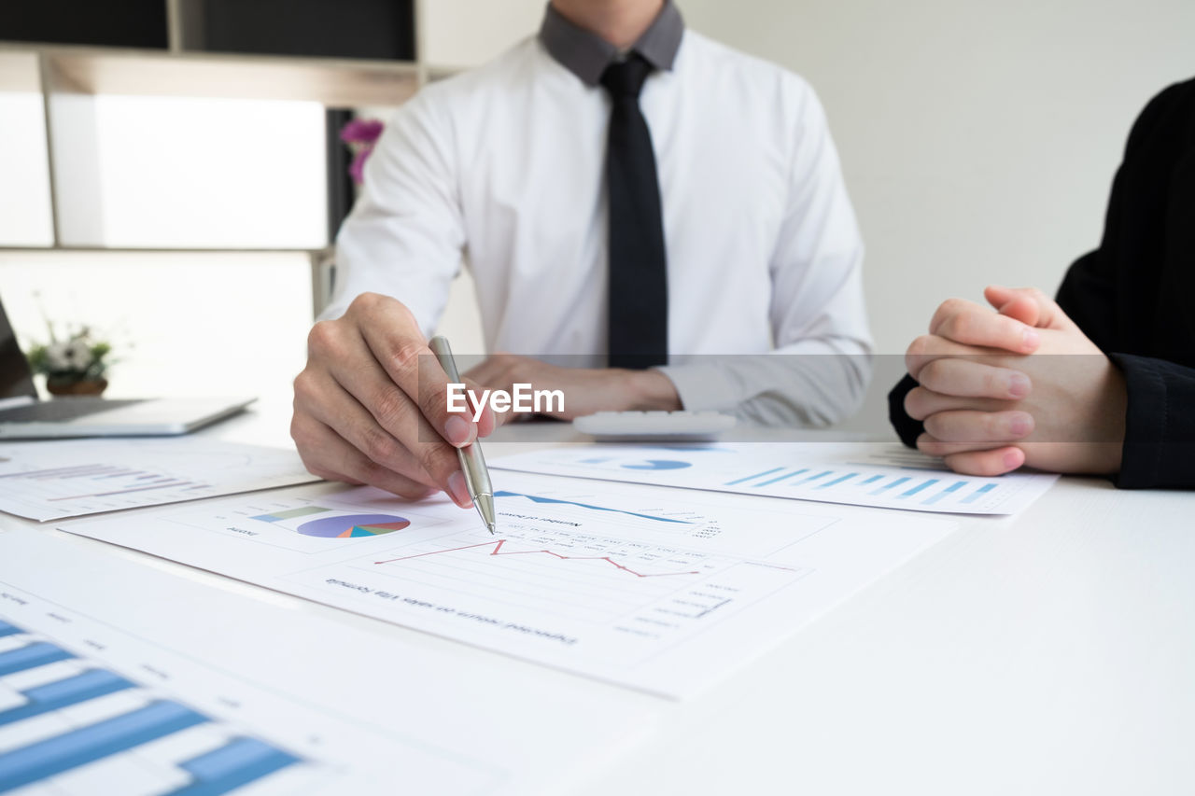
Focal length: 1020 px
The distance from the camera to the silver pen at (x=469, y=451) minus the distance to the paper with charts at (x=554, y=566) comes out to seven centimetres.
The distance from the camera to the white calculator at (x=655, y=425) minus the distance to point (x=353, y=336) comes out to eleven centimetres.
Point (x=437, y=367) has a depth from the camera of fifty-one centimetres.
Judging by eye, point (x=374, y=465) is fifty-three centimetres from the camera.
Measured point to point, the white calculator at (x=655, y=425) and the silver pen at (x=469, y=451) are twenty-two centimetres apart.
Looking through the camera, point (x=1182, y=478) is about fifty-four centimetres away.
